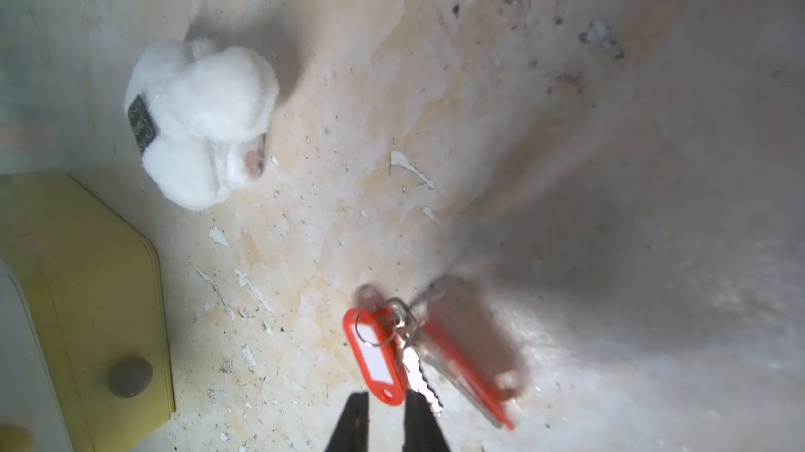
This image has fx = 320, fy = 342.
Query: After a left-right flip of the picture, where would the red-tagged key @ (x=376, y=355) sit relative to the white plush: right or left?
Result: left
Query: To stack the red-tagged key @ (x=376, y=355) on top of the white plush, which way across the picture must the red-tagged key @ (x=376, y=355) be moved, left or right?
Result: left
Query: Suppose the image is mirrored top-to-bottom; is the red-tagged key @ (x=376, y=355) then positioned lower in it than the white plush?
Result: no
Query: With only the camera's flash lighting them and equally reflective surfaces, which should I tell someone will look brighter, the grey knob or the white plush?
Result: the white plush
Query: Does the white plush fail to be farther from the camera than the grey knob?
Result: yes
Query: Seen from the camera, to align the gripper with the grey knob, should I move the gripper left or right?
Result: left
